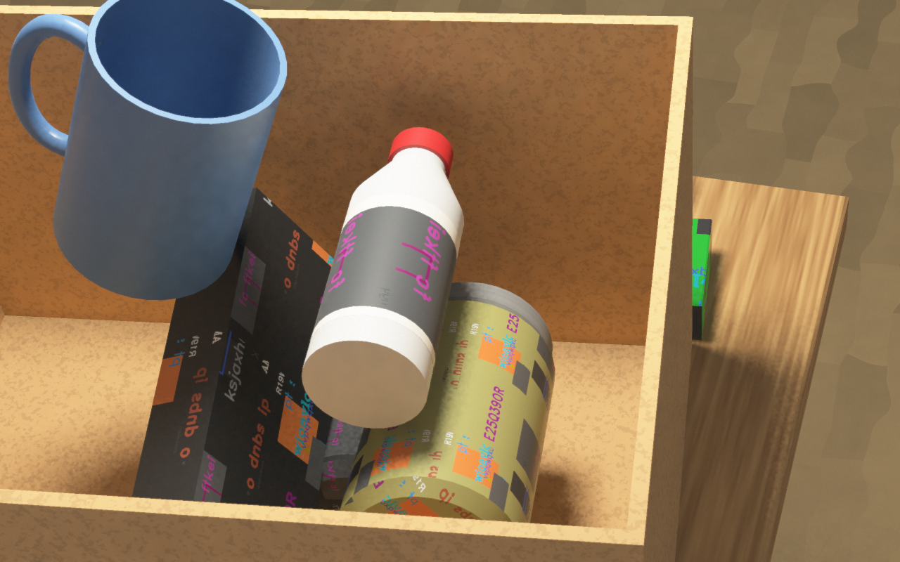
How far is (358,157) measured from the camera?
2.998ft

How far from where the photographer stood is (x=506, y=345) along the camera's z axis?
2.715 feet

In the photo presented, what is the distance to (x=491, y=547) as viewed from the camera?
0.636 m

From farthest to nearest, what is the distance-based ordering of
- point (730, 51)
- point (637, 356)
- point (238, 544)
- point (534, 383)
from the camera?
point (730, 51) → point (637, 356) → point (534, 383) → point (238, 544)

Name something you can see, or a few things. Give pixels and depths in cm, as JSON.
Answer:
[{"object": "box", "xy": [242, 377], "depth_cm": 82.2}, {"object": "bottle", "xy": [388, 289], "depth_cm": 76.1}]

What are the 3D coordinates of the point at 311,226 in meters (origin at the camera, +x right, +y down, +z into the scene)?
(-0.073, -0.029, 0.955)

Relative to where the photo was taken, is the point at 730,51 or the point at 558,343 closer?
the point at 558,343

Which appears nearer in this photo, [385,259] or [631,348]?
[385,259]

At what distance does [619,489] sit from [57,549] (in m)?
0.331

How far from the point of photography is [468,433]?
777 millimetres

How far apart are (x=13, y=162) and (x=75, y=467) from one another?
6.48 inches

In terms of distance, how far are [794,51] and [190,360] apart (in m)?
1.589

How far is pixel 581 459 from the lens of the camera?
0.930 m

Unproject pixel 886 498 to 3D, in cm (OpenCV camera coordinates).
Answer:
(42.8, 21.3, 177.3)

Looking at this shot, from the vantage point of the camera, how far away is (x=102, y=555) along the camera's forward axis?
67.6 cm

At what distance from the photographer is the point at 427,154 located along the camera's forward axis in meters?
0.847

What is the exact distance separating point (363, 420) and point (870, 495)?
1.111m

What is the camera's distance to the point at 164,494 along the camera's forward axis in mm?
786
